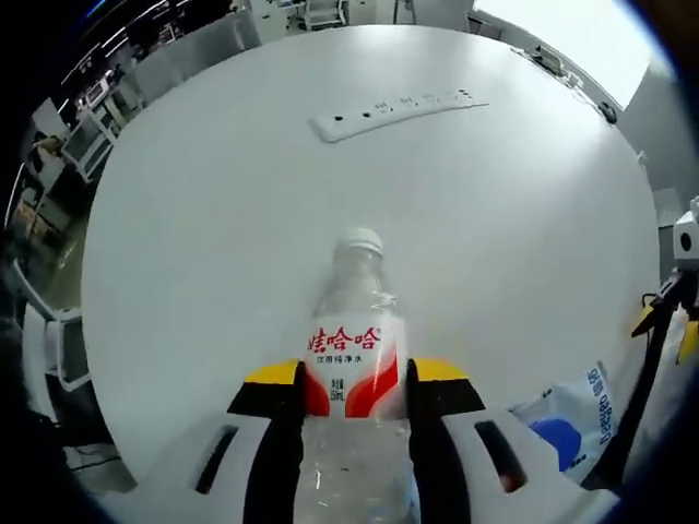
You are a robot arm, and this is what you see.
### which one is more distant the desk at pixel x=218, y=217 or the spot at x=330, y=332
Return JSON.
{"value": "desk at pixel x=218, y=217"}

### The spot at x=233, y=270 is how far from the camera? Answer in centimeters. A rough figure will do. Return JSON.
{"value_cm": 17}

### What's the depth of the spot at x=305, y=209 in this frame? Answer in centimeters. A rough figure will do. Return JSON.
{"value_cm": 19}

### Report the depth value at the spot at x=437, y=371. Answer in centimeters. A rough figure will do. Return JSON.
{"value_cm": 8}

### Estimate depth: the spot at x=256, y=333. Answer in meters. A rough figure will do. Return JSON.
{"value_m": 0.15}

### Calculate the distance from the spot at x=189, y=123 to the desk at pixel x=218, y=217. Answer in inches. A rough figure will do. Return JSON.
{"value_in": 10}

